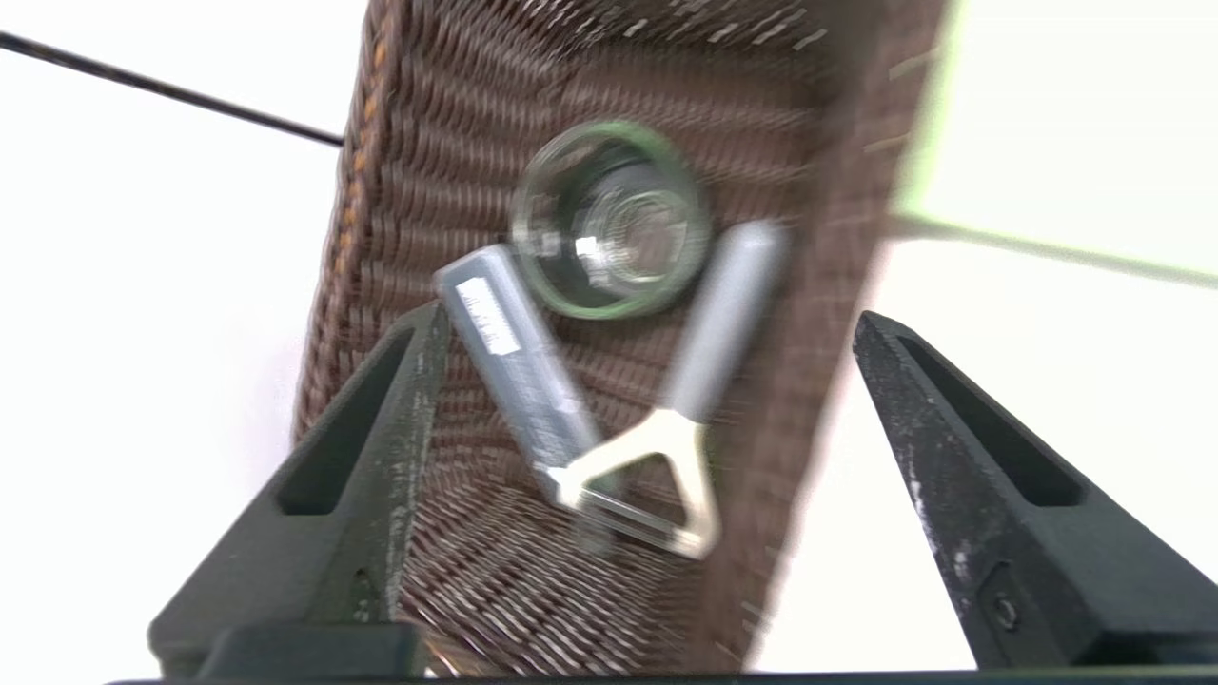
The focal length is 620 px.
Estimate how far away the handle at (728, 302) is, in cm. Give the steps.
Physical size ≈ 8.7 cm
Opposite edges: (678, 412), (767, 221)
Size in the image = sqrt((767 - 678)^2 + (412 - 221)^2) = 211 px
Depth = focal length * physical size / size in the image = 620 * 8.7 / 211 = 25.6 cm
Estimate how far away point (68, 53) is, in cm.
16.5
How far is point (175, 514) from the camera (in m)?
0.231
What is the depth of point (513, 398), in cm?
27.0
